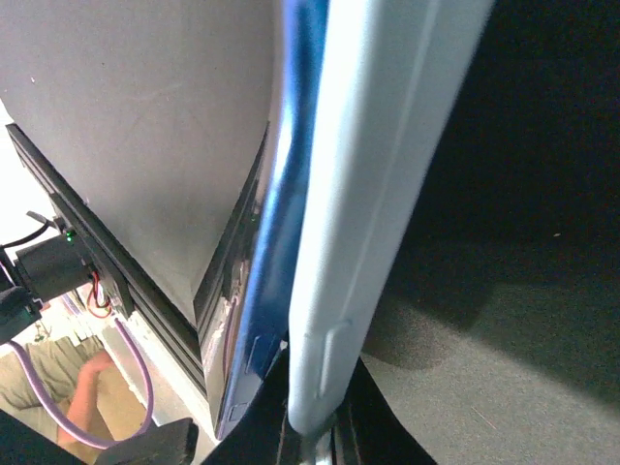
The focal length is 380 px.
What depth would a depth sensor at the camera report for pixel (x=110, y=300)? No need to be exact. 45cm
What's the distance from my viewpoint to pixel (x=100, y=59)? No need to be exact. 19cm
Could you check if pixel (x=125, y=325) is closer to the camera than 30cm? Write 1 for yes and 0 for no. 0
I want to know how far pixel (x=141, y=92) is from the camera. No need to be exact. 17cm
Give me the depth of pixel (x=148, y=314). No need to be exact. 36cm
How far off is pixel (x=118, y=29) from whoever took this picture? No need to be exact. 16cm
